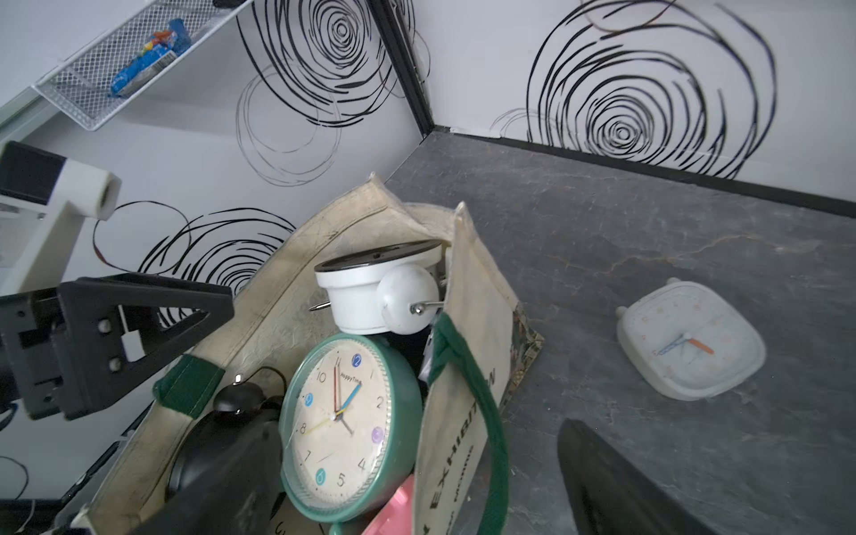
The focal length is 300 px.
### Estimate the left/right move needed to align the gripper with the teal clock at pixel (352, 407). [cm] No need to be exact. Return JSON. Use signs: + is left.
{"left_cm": 5}

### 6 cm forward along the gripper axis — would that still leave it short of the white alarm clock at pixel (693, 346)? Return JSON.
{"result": true}

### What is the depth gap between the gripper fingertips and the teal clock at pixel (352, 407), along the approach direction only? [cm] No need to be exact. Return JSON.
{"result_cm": 10}

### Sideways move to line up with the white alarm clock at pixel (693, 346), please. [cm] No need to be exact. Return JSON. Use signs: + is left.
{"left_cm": -25}

